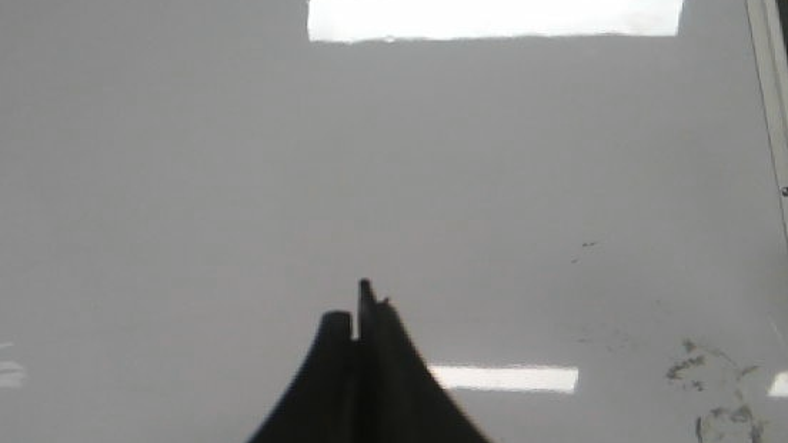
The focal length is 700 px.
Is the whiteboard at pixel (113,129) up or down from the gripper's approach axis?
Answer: It's down.
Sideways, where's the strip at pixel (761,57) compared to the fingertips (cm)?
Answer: It's 25.9 cm right.
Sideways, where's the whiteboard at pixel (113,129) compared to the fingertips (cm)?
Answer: It's 16.5 cm left.
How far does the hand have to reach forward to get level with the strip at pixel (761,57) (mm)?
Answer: Roughly 357 mm ahead of the tips.
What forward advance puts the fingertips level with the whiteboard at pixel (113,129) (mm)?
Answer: 356 mm.
